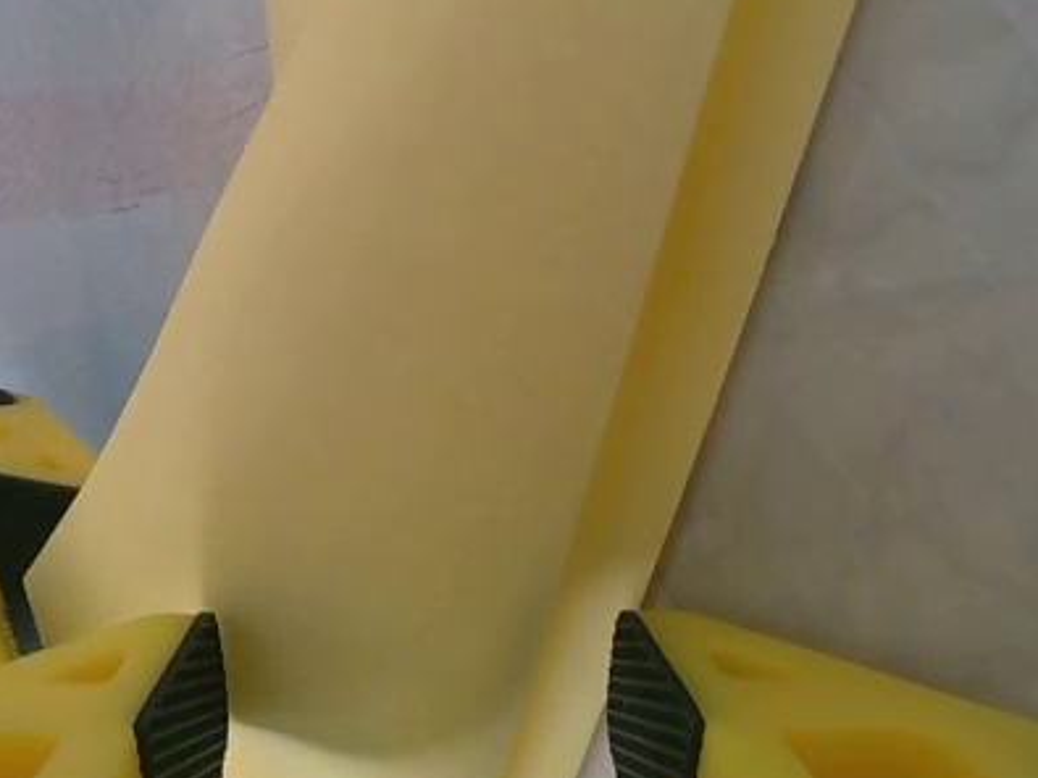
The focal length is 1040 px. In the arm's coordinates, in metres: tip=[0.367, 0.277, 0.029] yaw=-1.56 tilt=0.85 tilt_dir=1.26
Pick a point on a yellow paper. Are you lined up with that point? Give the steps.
Yellow paper: pixel (350, 453)
Where the gripper would land, going straight down: (436, 653)
Error right in the image ≈ -0.007 m
Error up in the image ≈ 0.019 m
Image right, in the arm's axes = (cos(yaw), sin(yaw)) = (cos(-1.56), sin(-1.56)) = (0.011, -1.000)
Image up, in the arm's axes = (-sin(yaw), cos(yaw)) = (1.000, 0.011)
Move = error right × image right + error up × image up = -0.007 × (0.011, -1.000) + 0.019 × (1.000, 0.011) = (0.019, 0.007) m
Goal = tip + move = (0.367, 0.277) + (0.019, 0.007) = (0.386, 0.284) m
Length of the move = √(0.019² + 0.007²) = 0.02025 m
Lined up (within 0.02 m)? 0.02025 ≥ 0.02, so no
